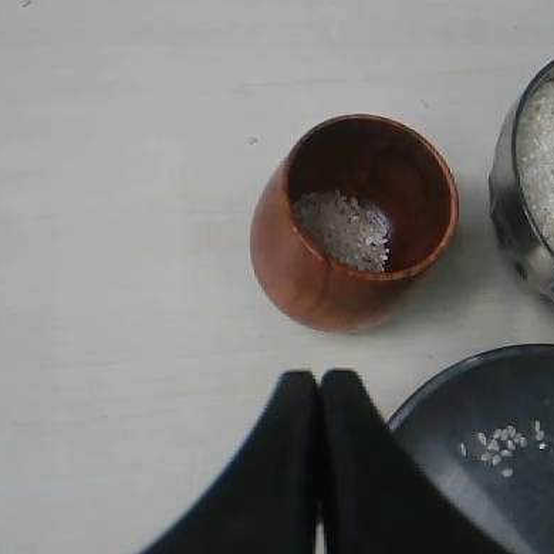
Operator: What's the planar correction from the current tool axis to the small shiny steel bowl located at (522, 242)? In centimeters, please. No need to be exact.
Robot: Right 8 cm; down 3 cm
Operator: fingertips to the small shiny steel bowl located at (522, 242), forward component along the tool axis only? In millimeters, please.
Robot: Approx. 164 mm
